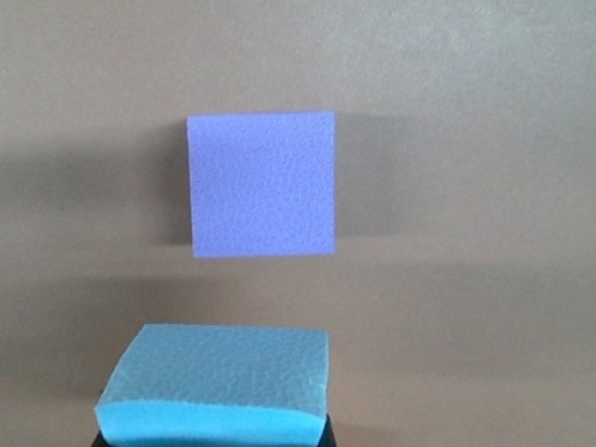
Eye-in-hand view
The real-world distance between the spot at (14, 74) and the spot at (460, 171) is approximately 8.9 inches.
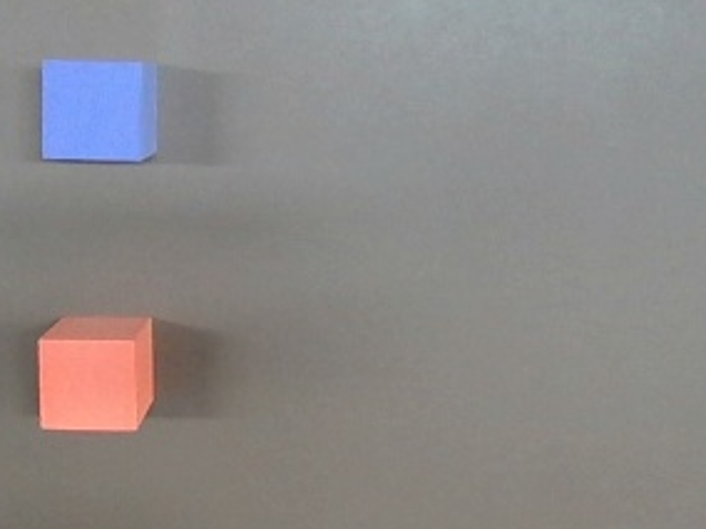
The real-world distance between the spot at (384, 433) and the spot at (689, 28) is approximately 13.5 inches.
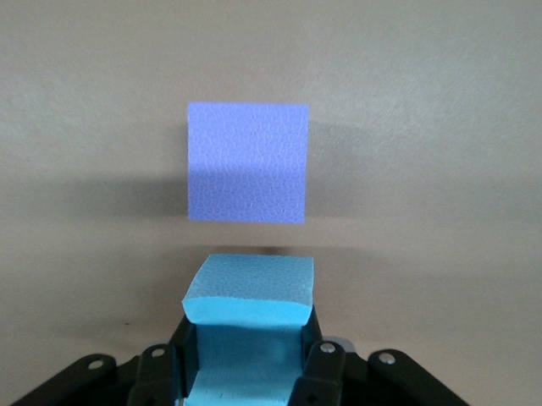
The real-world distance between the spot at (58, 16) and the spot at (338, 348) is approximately 9.8 inches.
